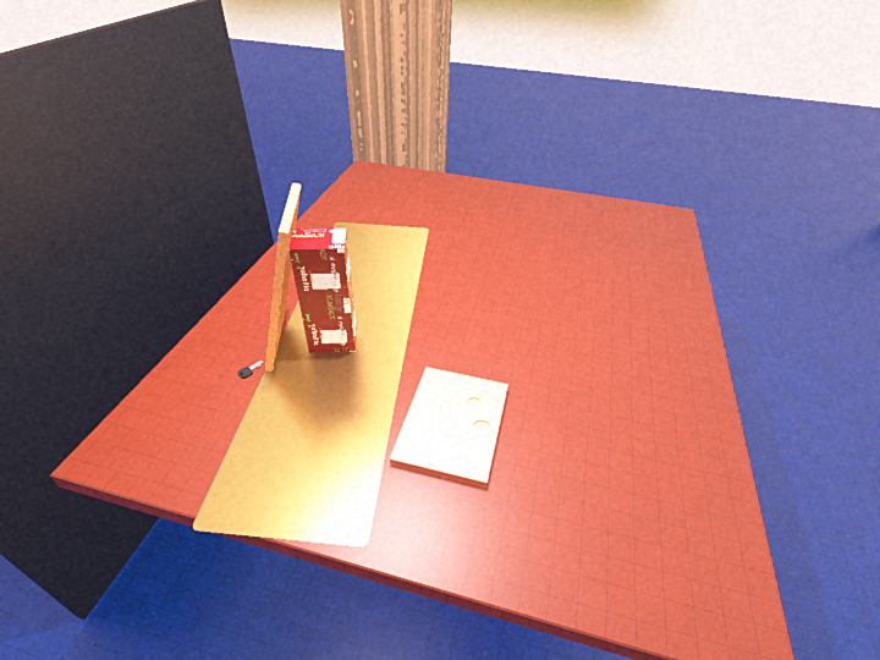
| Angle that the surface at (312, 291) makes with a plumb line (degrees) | 0 |
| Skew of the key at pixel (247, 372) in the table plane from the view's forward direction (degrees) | 40 |
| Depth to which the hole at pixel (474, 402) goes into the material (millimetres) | 4 |
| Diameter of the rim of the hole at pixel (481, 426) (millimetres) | 24 |
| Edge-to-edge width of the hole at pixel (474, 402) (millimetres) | 20 |
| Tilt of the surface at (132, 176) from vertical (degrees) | 0 |
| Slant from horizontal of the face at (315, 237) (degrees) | 0 |
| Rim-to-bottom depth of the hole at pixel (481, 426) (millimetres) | 4 |
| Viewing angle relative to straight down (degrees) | 48 |
